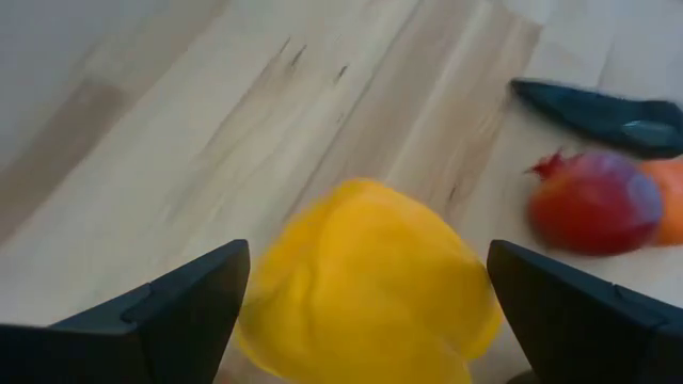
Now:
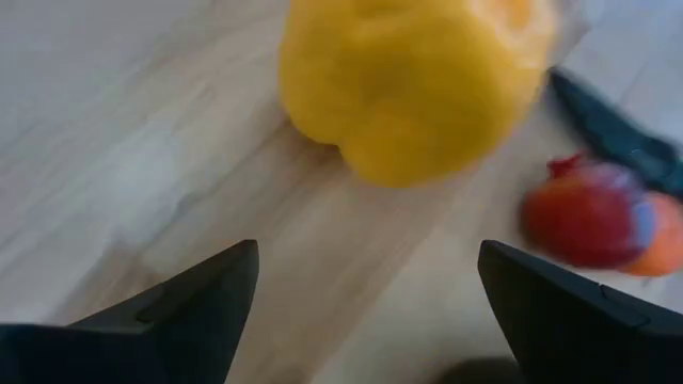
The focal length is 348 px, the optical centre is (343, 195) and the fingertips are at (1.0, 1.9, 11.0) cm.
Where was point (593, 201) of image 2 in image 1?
[586, 191]
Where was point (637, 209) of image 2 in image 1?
[633, 185]
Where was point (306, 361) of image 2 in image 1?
out of view
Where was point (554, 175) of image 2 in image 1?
[544, 176]
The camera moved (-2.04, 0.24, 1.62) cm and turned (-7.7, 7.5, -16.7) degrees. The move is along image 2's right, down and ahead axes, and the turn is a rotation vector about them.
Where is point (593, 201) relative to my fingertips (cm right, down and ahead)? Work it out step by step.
Same point in image 1: (586, 191)
Lens distortion: small
With the camera's turn undone = (586, 191) rotated by (7.7, -7.5, 16.7) degrees = (522, 205)
Disparity in x = 522 − 593 = -71 px
Pixels from centre = 522 − 343 = 179 px
Depth = (focal length × move right − pixels from centre × move ahead) / disparity = (348 × (-2.04) − 179 × 1.62) / (-71) = (-709.92 − 289.98) / (-71) = -999.9 / (-71) = 14.1 cm
Right of the camera ≈ 10.3 cm
Down from the camera ≈ 0.2 cm
From the fingertips = (right, down, depth) − fingertips = (10.3, 0.2, 14.1) − (1.0, 1.9, 11.0) = (9.3, -1.7, 3.1) cm
Between the fingers? no
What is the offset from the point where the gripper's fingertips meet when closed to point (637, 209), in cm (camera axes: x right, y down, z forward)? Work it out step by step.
Same point in image 1: (633, 185)
Lens distortion: small
With the camera's turn undone = (633, 185) rotated by (7.7, -7.5, 16.7) degrees = (561, 212)
Disparity in x = 561 − 637 = -76 px
Pixels from centre = 561 − 343 = 218 px
Depth = (focal length × move right − pixels from centre × move ahead) / disparity = (348 × (-2.04) − 218 × 1.62) / (-76) = (-709.92 − 353.16) / (-76) = -1063.08 / (-76) = 14.0 cm
Right of the camera ≈ 12.0 cm
Down from the camera ≈ 0.6 cm
From the fingertips = (right, down, depth) − fingertips = (12.0, 0.6, 14.0) − (1.0, 1.9, 11.0) = (11.0, -1.3, 3.0) cm
Between the fingers? no
